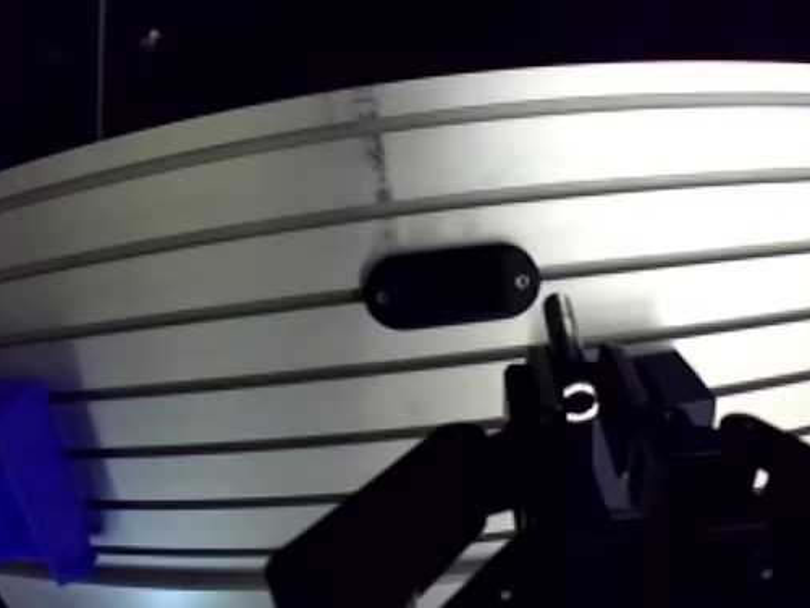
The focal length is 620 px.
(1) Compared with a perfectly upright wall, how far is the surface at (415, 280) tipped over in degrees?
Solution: 84 deg
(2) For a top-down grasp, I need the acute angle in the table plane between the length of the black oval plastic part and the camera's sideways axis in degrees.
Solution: 8 deg
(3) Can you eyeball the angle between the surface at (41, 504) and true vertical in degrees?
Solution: 4 deg
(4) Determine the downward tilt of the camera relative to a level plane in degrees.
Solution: 70 deg
